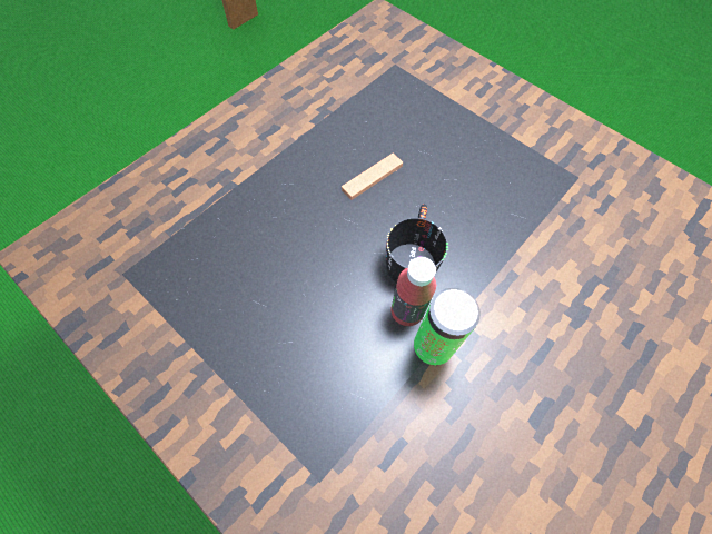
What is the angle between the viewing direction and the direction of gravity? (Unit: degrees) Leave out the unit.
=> 27
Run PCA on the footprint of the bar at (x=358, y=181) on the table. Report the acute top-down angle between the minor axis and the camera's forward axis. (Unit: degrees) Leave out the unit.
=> 39
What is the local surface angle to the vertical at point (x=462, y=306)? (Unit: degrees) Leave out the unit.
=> 90
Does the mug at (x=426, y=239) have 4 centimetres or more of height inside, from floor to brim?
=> Yes
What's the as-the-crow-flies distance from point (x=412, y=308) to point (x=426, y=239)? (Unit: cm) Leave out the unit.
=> 13
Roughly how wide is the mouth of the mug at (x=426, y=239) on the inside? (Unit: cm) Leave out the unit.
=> 8
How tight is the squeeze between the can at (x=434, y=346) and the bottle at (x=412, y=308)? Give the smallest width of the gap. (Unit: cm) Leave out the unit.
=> 1
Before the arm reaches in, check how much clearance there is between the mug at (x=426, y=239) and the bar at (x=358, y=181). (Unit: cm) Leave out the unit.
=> 10
